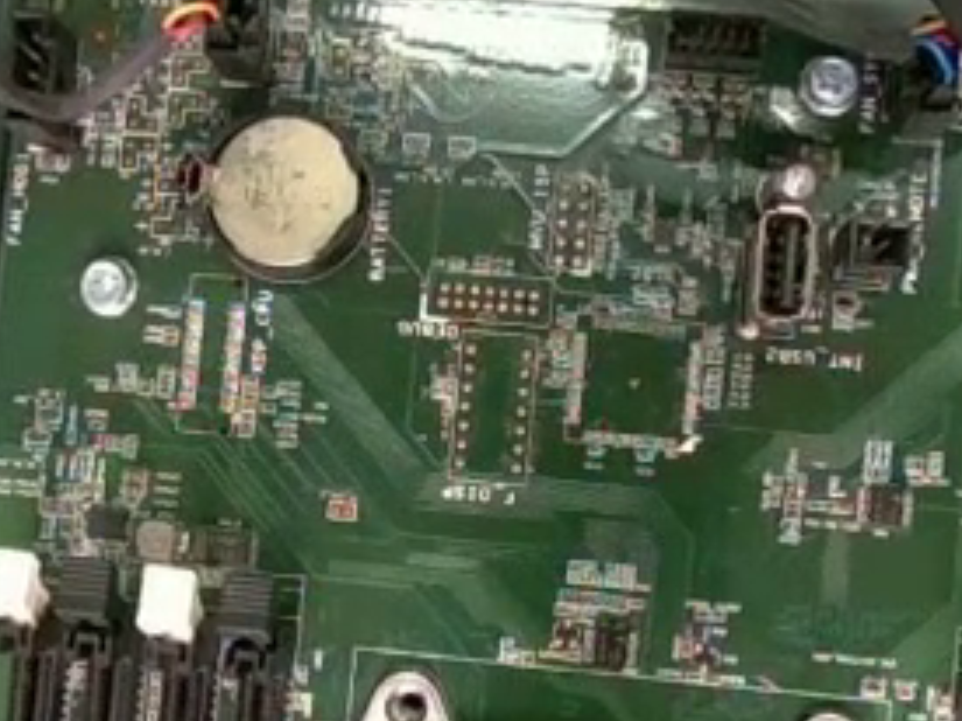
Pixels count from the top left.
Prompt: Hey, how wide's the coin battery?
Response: Approximately 21mm

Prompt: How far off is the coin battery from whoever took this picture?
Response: Approximately 181mm

